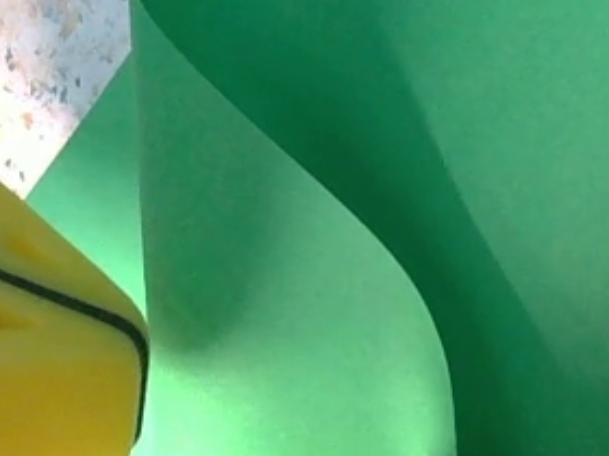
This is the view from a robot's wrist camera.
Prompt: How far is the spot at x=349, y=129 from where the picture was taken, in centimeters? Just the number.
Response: 10.1

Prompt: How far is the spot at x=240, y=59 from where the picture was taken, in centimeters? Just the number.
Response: 11.0

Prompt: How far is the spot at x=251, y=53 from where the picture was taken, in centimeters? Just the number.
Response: 10.9

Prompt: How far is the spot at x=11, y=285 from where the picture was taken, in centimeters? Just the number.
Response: 7.7

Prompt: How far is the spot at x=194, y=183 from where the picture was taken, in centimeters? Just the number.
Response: 11.1

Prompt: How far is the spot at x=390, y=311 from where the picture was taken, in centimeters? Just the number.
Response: 9.5

